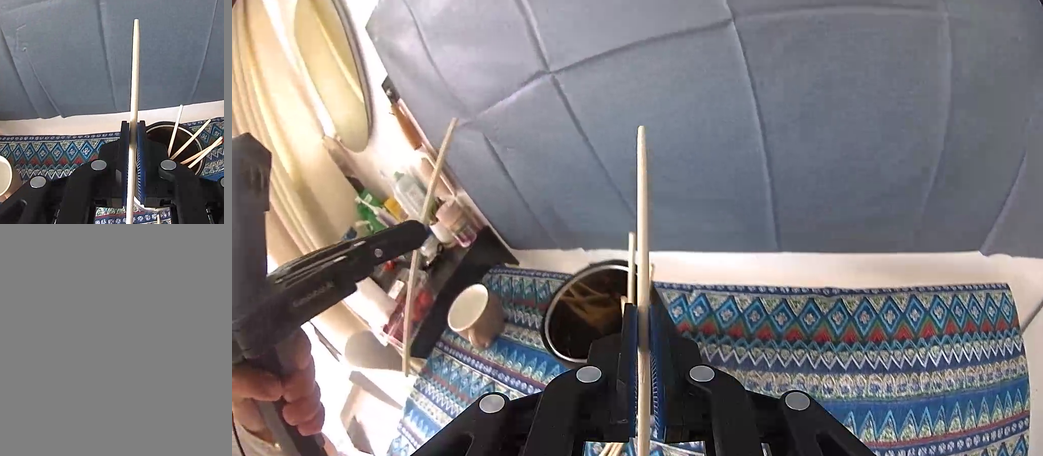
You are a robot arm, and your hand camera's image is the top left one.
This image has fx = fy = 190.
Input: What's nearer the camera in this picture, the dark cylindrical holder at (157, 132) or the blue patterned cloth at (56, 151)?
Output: The dark cylindrical holder is the nearer one.
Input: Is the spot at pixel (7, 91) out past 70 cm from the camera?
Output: No
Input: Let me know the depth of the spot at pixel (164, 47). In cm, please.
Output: Looks like 34.1 cm.
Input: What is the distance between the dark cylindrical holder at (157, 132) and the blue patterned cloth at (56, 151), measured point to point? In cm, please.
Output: Looks like 25.9 cm.
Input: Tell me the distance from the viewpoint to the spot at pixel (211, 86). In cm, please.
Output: Roughly 43.5 cm.
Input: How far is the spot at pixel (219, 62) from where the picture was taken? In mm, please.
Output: Estimated at 374 mm.
